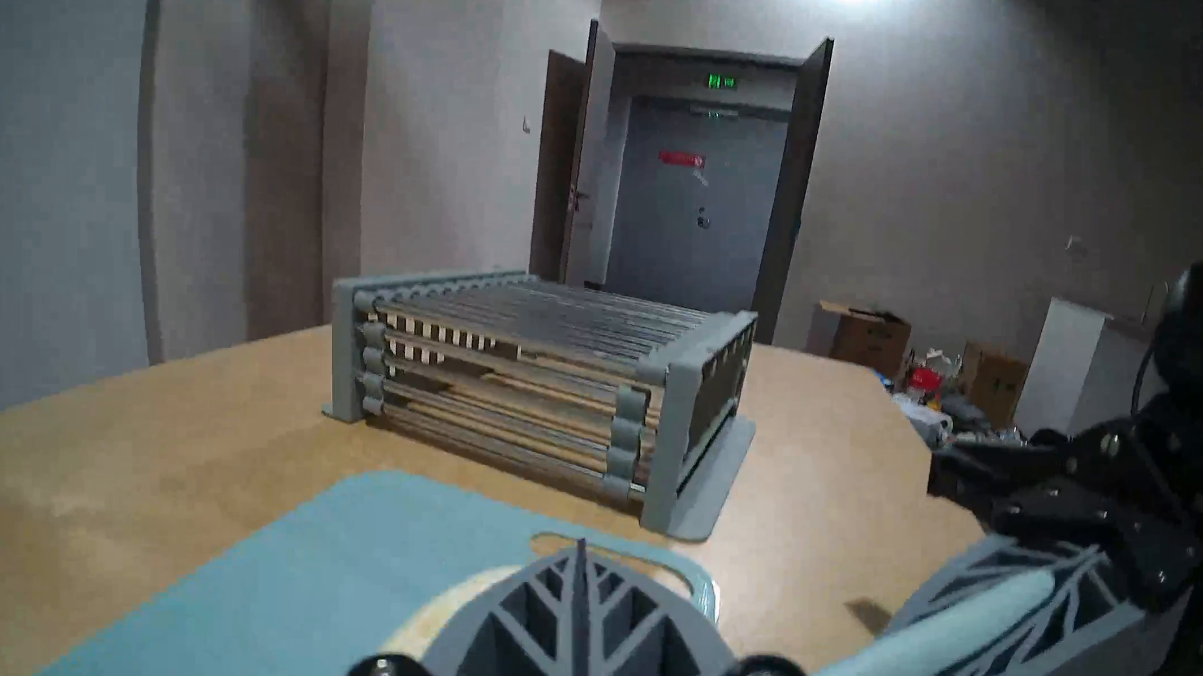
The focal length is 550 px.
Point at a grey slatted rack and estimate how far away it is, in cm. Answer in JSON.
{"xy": [609, 393], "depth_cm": 27.3}
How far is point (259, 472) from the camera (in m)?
0.278
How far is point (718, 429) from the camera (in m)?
0.412
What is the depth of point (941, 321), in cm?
365.6
